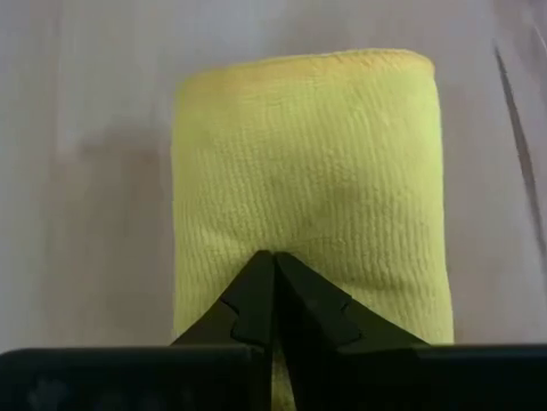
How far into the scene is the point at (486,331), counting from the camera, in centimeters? 12 centimeters
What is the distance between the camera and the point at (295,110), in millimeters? 100 millimeters
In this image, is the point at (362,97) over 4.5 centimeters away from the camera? Yep
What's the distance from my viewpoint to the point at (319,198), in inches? 4 inches
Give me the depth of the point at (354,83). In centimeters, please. 10 centimeters
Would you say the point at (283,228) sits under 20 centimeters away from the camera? Yep
